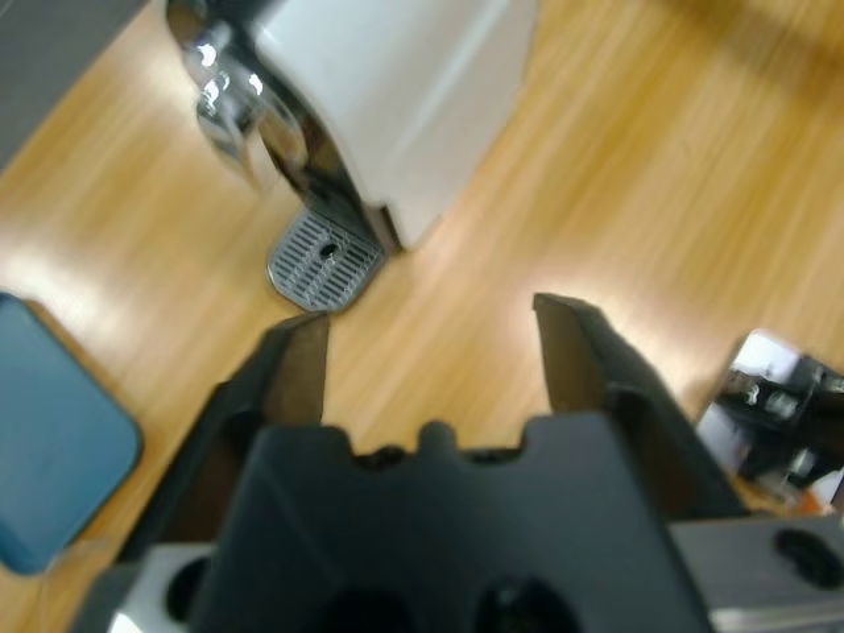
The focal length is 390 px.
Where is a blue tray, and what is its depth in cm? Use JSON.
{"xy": [69, 442], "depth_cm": 33.5}
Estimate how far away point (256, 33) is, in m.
0.143
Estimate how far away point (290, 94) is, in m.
0.170
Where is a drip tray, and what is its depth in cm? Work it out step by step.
Pixel: (321, 267)
Opposite edges: (282, 237), (362, 291)
Span in pixels = √((362 − 282)² + (291 − 237)²) = 97 px
True span ≈ 8.3 cm
Depth = focal length × true span ÷ span in pixels = 390 × 8.3 ÷ 97 = 33.4 cm
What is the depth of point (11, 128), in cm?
128.1
